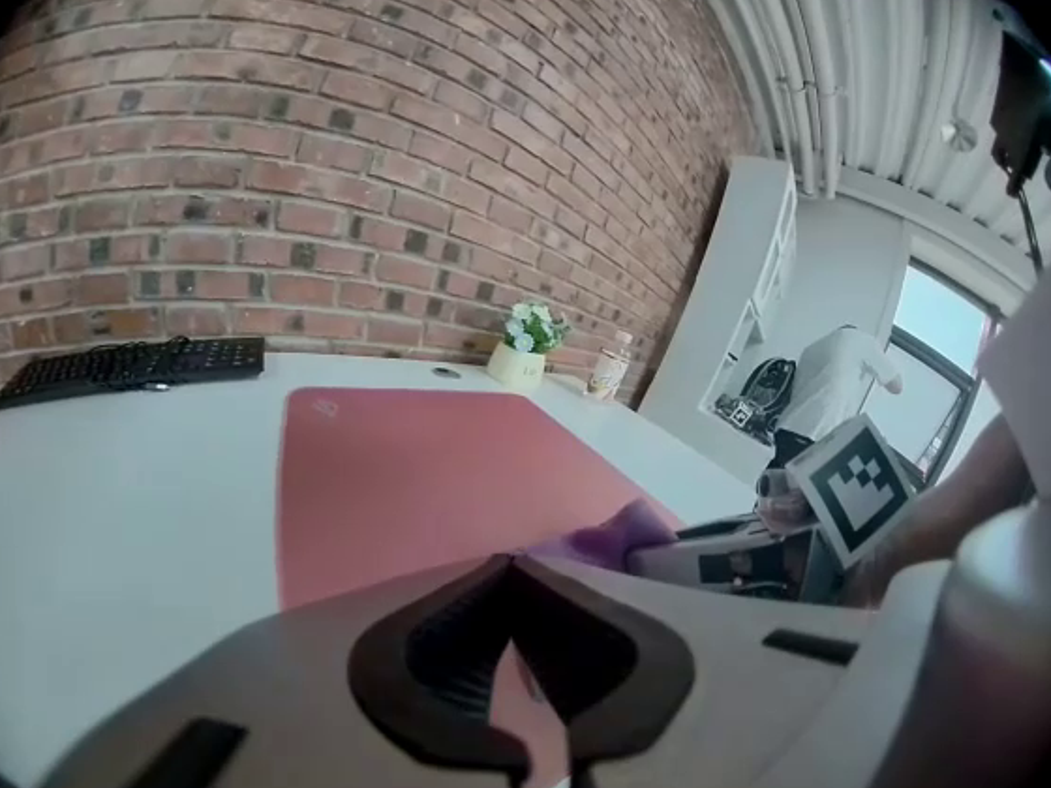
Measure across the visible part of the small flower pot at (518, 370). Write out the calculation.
True size ≈ 12.3 cm
Edges: (488, 360), (542, 376)
Size in the image = √((542 - 488)² + (376 - 360)²) = 56 px
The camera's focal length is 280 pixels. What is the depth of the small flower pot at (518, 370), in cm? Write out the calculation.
Distance = focal length × true size / size in the image = 280 × 12.3 / 56 = 61.5 cm
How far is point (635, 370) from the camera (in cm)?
121.9
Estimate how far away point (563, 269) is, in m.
0.699
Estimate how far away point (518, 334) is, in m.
0.527
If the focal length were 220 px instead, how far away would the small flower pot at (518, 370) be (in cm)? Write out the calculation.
Distance = focal length × true size / size in the image = 220 × 12.3 / 56 = 48.3 cm
